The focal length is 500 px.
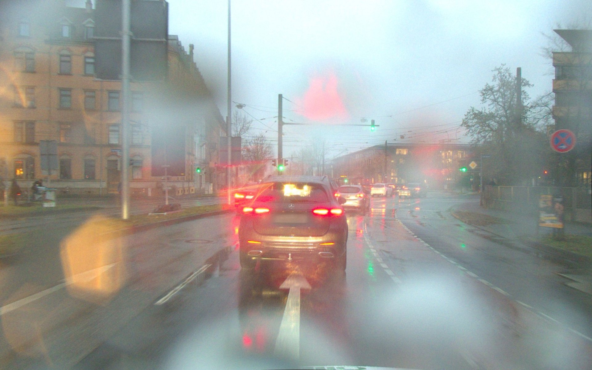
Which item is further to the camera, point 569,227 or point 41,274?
point 569,227

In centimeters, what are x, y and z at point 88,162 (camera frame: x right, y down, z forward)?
(-2214, -193, 5182)

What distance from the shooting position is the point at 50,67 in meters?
50.6

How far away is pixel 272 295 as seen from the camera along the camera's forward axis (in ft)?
24.9

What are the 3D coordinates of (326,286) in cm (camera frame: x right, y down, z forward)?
(40, 151, 756)

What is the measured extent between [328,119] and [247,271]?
8.36 ft

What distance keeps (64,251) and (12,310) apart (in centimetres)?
483

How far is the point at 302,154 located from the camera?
7664 millimetres

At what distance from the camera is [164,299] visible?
22.0ft

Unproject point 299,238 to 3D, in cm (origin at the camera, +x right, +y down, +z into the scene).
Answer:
(-3, 83, 770)

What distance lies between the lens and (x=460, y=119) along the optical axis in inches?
1408

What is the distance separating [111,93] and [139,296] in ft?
164

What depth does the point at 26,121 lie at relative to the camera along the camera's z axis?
5027 cm

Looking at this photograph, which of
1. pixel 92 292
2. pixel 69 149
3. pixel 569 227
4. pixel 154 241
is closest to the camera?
pixel 92 292

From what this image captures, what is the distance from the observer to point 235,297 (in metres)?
7.52

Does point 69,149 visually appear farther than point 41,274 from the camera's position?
Yes

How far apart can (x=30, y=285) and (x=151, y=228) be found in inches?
324

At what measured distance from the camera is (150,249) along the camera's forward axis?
11011 mm

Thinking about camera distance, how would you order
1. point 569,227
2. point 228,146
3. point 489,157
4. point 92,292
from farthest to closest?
point 489,157 → point 228,146 → point 569,227 → point 92,292

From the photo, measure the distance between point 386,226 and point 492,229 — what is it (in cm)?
1193

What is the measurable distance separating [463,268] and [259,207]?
13.5 feet

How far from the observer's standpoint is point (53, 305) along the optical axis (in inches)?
245
